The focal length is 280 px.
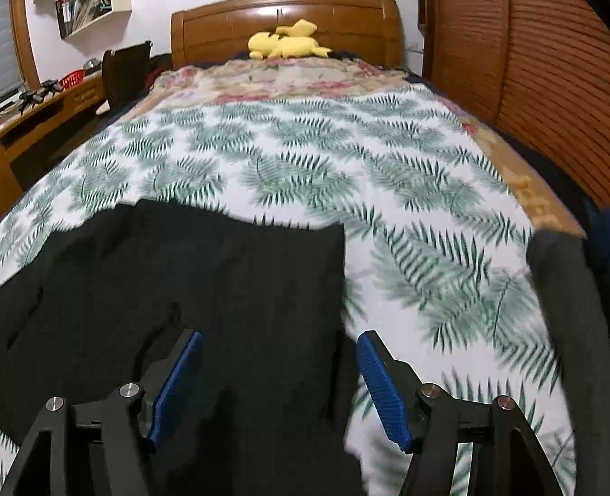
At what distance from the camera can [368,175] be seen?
41.9cm

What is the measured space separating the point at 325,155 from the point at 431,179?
187 mm

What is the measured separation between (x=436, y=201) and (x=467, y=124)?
1.062ft

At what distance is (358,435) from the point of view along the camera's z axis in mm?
162

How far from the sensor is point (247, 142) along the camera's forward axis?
1.767 feet

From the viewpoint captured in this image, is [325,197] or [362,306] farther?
[325,197]

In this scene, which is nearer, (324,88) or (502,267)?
(502,267)

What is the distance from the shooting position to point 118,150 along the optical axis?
1.884 ft

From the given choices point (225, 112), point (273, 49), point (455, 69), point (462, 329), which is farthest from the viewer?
point (273, 49)

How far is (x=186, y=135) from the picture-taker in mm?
601

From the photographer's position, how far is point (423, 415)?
0.067 m

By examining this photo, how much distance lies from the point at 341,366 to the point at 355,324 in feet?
0.155

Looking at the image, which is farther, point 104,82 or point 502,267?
point 104,82

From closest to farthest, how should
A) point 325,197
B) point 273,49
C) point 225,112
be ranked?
point 325,197 → point 225,112 → point 273,49

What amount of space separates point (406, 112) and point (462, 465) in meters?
0.712

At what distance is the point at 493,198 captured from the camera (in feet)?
1.183

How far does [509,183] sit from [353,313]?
0.377 metres

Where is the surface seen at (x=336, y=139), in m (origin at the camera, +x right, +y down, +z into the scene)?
(0.065, -0.216, 0.525)

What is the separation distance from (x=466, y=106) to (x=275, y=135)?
0.849 m

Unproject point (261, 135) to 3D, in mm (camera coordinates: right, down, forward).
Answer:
(-90, -241, 560)

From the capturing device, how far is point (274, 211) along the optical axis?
0.361m

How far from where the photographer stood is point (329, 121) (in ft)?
1.975

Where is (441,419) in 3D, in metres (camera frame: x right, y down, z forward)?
(0.040, 0.047, 0.061)
